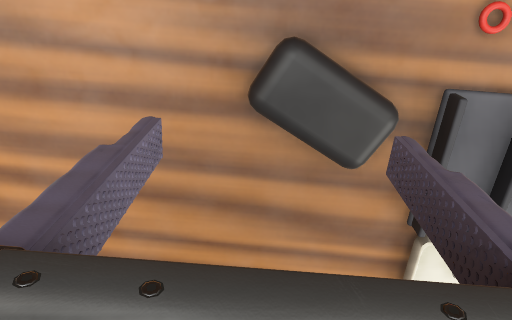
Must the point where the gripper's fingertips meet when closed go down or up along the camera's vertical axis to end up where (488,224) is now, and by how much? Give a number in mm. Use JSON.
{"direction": "down", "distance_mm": 29}

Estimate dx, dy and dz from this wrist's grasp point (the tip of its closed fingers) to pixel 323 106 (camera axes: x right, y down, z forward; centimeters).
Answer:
(3.5, -2.9, 4.4)

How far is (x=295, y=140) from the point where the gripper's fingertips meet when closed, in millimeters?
88

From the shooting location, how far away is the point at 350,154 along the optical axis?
26.6cm

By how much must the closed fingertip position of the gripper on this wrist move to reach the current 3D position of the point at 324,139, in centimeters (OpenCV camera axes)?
(3.8, -0.7, 5.4)

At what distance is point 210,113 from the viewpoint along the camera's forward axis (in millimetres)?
286

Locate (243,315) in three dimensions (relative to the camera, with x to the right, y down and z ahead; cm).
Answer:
(-0.2, 2.8, 6.6)

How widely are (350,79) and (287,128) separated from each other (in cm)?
5.4

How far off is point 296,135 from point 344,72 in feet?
0.18

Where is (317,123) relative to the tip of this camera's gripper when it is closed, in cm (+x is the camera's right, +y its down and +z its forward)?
(3.2, -1.8, 4.9)

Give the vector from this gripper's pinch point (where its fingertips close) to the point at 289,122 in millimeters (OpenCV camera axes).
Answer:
(12, -19, 51)

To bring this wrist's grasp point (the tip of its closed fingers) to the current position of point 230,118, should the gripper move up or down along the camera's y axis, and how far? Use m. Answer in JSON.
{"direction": "up", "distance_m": 0.025}

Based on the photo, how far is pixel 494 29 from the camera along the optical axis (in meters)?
0.25

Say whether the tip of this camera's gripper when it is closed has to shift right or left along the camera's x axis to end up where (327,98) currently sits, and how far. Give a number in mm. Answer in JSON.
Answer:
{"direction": "right", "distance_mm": 37}

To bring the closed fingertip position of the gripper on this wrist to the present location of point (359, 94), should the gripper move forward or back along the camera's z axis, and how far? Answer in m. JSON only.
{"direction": "forward", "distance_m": 0.042}

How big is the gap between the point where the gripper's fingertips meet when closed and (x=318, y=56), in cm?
7.7

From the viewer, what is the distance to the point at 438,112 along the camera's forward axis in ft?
0.91

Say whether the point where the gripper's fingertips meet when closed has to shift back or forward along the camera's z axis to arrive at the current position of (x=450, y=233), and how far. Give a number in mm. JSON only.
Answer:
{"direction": "back", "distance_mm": 69}

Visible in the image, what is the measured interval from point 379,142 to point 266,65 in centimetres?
9.8

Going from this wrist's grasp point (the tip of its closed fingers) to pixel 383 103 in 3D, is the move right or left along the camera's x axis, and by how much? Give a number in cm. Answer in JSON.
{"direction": "right", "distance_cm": 7.7}
